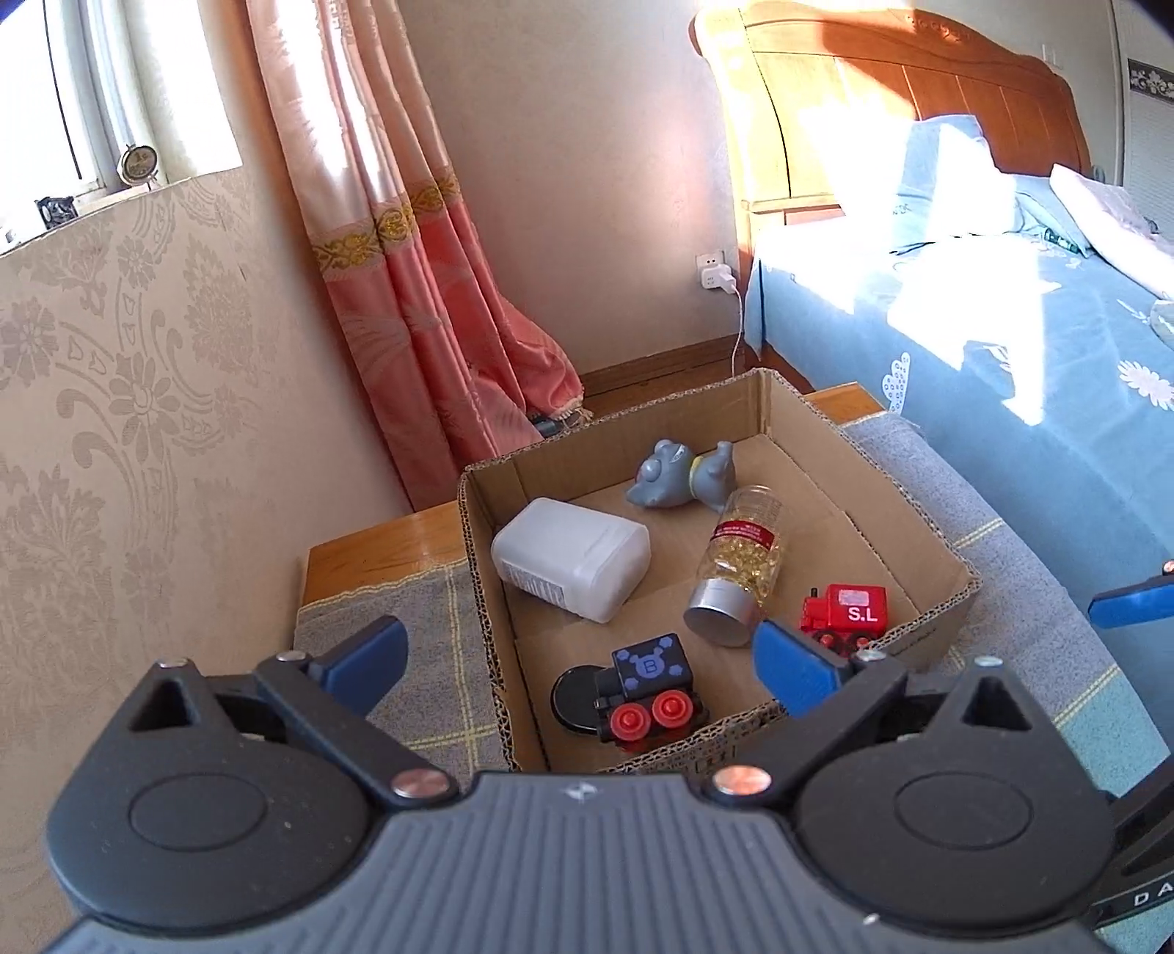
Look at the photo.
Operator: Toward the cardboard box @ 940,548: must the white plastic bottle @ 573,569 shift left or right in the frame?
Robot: Right
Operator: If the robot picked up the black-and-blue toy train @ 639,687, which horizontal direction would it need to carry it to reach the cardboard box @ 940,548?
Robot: Right
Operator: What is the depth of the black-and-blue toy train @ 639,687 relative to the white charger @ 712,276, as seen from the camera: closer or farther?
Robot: Closer
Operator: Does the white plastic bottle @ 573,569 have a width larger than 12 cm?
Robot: Nope
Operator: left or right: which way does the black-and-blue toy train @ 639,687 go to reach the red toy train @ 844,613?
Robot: Right
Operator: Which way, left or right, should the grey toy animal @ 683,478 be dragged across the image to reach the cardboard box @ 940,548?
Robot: Right
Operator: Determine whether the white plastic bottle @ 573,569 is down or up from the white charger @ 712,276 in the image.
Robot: Down
